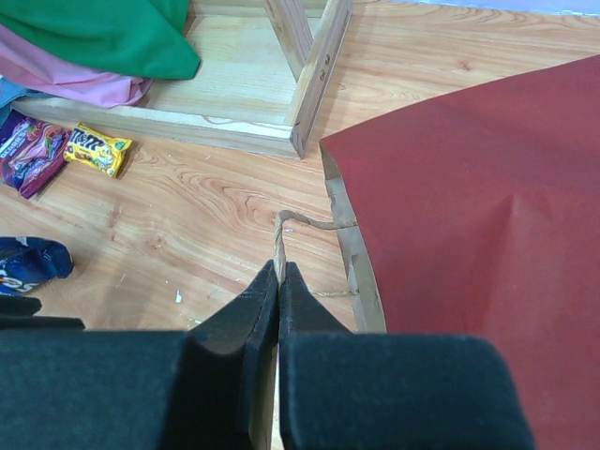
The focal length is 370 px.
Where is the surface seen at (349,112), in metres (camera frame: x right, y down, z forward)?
(0.066, -0.139, 0.461)

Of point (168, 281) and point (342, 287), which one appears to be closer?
point (342, 287)

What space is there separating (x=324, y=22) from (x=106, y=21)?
298 millimetres

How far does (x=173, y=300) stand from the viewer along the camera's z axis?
44.7cm

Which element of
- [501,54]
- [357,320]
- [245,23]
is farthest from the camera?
[245,23]

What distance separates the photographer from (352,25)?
504 millimetres

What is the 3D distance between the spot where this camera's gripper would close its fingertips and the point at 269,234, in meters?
0.291

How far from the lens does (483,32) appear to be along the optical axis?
443 millimetres

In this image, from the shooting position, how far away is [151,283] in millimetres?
464

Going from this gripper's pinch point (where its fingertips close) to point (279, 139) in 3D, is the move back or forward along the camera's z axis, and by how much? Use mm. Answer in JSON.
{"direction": "forward", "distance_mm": 271}

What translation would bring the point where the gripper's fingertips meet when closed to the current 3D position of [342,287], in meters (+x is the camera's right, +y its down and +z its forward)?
(0.055, 0.050, 0.246)

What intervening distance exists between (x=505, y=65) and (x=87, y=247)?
1.936 ft

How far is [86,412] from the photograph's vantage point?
2.9cm

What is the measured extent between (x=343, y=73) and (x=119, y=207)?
1.194 ft

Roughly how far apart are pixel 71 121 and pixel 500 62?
632 mm

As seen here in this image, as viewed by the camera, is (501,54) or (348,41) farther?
(348,41)

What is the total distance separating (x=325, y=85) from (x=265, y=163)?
0.129m

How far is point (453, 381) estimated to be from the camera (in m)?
0.030

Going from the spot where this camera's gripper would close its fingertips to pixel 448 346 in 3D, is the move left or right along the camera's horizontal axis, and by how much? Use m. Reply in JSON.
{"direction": "right", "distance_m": 0.020}

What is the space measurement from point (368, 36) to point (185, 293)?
16.36 inches

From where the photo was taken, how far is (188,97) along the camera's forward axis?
54.4 centimetres

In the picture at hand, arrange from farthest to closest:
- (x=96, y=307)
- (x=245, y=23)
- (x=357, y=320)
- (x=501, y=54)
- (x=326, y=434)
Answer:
(x=245, y=23) > (x=96, y=307) > (x=501, y=54) > (x=357, y=320) > (x=326, y=434)

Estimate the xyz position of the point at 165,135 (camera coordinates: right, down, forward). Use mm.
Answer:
(-190, -126, 523)

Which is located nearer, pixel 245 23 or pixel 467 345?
pixel 467 345

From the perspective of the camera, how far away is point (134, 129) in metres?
0.542

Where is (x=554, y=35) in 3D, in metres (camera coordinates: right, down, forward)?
(0.296, -0.216, 0.415)

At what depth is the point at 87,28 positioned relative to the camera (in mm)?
473
